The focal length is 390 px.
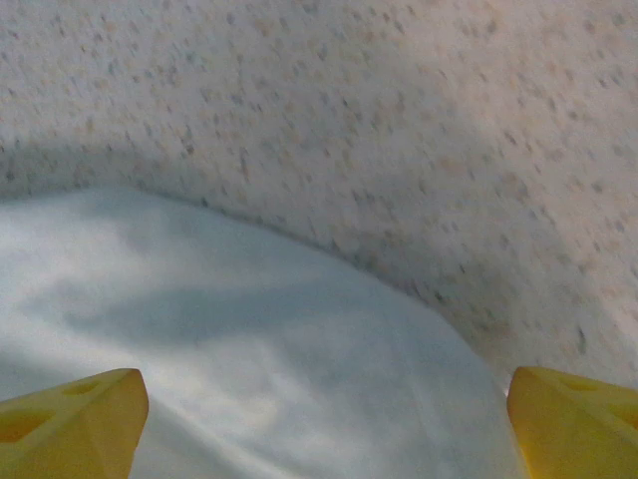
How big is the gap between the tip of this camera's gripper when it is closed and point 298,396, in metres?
0.030

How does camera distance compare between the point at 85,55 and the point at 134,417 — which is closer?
the point at 134,417

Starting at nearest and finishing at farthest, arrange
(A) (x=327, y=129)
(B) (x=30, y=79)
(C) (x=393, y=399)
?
(C) (x=393, y=399) < (A) (x=327, y=129) < (B) (x=30, y=79)

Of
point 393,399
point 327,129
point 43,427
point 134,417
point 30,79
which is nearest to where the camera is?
point 43,427

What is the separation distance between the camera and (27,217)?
132 mm

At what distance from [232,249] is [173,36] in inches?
3.30

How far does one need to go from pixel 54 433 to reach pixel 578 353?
0.144m

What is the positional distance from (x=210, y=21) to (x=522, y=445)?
162 mm

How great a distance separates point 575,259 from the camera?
0.125 meters

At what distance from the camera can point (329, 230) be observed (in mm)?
138

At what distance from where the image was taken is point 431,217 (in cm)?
13.2

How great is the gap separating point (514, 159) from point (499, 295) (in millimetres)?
45

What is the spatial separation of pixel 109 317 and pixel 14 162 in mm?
86

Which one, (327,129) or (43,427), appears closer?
(43,427)

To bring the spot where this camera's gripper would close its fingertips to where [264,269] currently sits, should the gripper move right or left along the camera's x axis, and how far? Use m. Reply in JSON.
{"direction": "left", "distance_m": 0.020}

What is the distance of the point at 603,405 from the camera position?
70 millimetres

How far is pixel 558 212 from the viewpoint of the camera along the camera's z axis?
0.125 meters

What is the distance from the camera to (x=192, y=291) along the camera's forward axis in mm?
131

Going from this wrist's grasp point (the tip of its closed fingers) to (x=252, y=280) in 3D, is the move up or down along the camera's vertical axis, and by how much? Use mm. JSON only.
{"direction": "up", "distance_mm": 22}

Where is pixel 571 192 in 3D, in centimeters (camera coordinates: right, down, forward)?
(8.0, -1.6, 12.4)

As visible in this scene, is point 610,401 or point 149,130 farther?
point 149,130

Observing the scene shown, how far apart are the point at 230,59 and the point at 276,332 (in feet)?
0.322

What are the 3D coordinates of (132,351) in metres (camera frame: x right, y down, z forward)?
(-0.063, 0.036, 0.129)

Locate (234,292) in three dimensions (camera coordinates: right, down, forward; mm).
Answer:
(-28, 16, 129)

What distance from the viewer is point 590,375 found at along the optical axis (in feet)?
0.416

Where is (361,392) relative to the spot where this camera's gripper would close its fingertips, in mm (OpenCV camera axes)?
(11, 10, 23)

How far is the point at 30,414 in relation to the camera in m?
0.071
